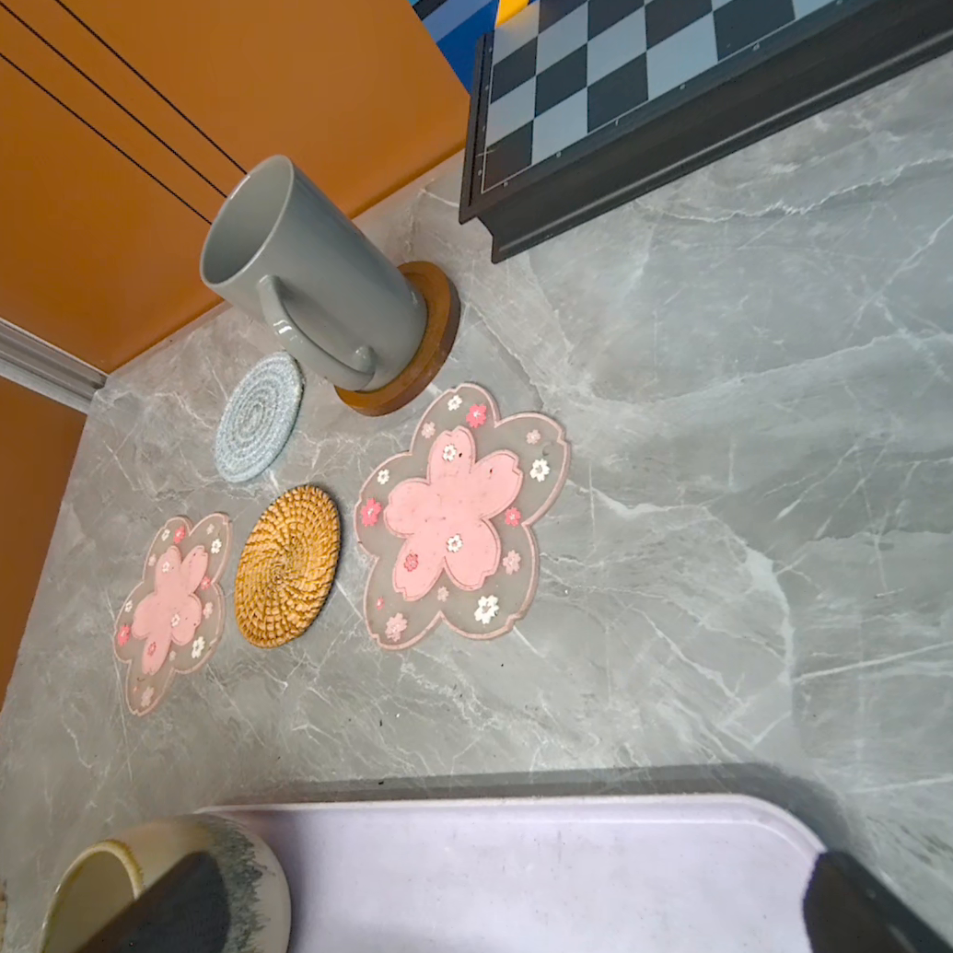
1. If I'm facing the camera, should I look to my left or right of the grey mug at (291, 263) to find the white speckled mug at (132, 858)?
right
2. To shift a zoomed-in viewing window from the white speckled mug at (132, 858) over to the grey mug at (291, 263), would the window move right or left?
right
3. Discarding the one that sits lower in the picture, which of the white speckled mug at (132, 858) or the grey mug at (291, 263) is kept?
the grey mug
